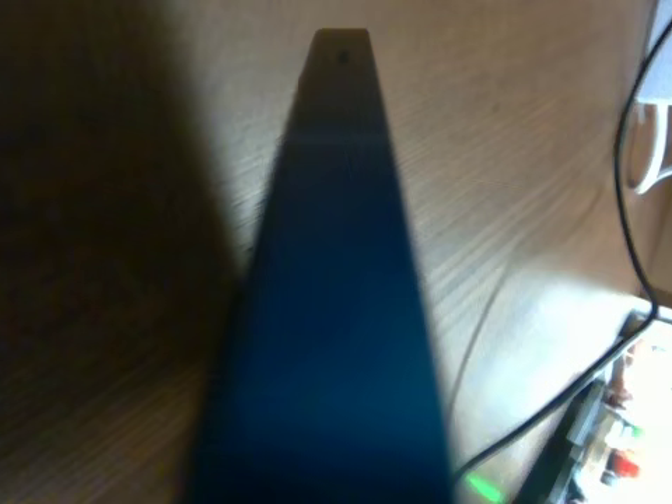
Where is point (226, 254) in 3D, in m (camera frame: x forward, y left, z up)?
(0.095, 0.023, 0.000)

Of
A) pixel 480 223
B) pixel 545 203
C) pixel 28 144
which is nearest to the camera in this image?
pixel 28 144

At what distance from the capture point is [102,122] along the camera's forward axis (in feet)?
0.23

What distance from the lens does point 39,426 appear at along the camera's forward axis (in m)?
0.08

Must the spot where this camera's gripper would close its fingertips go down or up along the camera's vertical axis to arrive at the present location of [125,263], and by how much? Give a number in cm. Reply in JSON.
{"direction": "up", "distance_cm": 3.2}

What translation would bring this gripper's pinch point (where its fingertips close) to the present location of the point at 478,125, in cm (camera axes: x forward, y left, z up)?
(6.4, -4.9, 7.9)

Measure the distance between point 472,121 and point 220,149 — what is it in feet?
0.33

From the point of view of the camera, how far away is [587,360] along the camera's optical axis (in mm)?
508

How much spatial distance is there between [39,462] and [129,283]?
0.111ft

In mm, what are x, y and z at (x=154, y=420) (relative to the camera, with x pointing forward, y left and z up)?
(93, 37, -34)

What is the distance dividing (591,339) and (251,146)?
512mm

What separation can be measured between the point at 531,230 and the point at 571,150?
5.6 centimetres

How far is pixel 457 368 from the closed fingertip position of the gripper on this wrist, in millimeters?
128

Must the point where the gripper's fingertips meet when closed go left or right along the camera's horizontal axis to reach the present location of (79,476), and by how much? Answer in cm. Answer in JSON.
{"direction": "left", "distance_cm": 4.8}

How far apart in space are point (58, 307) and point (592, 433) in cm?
56.9

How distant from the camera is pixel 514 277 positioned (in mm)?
233

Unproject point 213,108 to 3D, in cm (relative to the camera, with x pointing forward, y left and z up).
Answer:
(8.4, 2.2, 2.6)

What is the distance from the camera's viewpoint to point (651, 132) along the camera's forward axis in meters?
0.34

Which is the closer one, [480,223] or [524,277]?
[480,223]

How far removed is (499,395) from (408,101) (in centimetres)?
21.2

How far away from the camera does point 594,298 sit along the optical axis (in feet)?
1.40

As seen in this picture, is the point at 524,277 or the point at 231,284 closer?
the point at 231,284

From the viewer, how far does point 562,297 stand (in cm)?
32.6

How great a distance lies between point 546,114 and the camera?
204 millimetres

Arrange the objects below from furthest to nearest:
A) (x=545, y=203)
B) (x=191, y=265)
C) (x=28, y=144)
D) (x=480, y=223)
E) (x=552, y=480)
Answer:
(x=552, y=480), (x=545, y=203), (x=480, y=223), (x=191, y=265), (x=28, y=144)

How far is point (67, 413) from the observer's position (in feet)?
0.26
